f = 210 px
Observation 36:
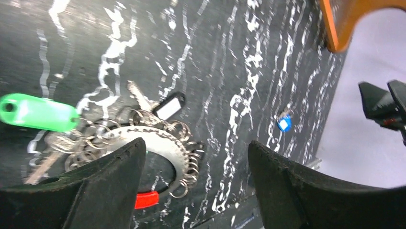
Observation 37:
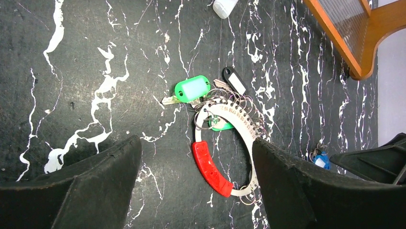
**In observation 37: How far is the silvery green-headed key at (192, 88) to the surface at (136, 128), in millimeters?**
Approx. 69 millimeters

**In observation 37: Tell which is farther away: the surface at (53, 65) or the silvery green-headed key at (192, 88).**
The silvery green-headed key at (192, 88)

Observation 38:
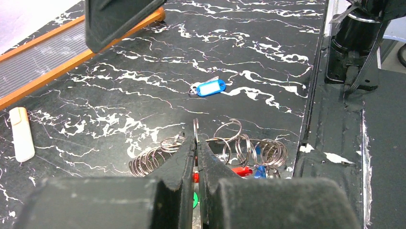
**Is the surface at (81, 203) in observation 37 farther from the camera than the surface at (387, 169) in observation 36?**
No

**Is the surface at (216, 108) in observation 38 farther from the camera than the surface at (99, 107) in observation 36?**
Yes

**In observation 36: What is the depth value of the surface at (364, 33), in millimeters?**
Approx. 642 millimeters

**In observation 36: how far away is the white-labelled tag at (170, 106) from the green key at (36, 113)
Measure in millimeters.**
Approx. 121 millimeters

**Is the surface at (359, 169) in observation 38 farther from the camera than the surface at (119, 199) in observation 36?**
Yes

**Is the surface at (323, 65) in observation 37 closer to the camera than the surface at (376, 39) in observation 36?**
Yes

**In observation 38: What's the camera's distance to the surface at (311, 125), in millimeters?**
Approx. 281 millimeters

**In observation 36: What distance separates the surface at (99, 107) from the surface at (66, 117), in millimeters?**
Approx. 28 millimeters

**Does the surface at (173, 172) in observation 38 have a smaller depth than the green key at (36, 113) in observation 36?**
Yes

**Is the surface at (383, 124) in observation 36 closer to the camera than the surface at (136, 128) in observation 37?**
No

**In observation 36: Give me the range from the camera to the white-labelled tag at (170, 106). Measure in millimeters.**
Approx. 230 millimeters

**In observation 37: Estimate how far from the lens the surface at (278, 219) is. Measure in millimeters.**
Approx. 101 millimeters

